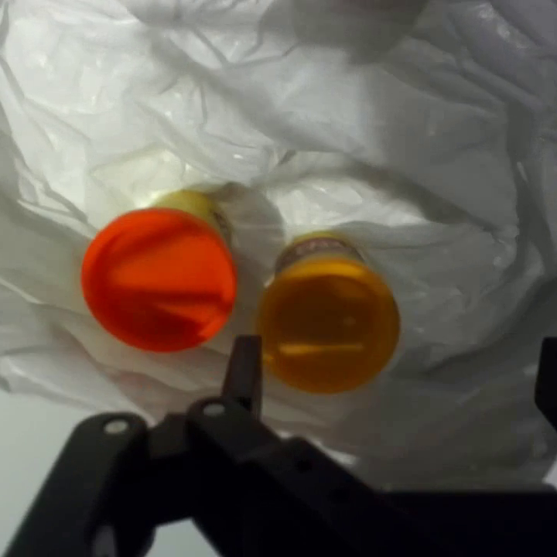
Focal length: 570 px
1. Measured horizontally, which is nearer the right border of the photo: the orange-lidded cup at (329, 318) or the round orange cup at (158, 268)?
The orange-lidded cup
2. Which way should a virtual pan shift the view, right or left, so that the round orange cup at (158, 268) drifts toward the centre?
Left
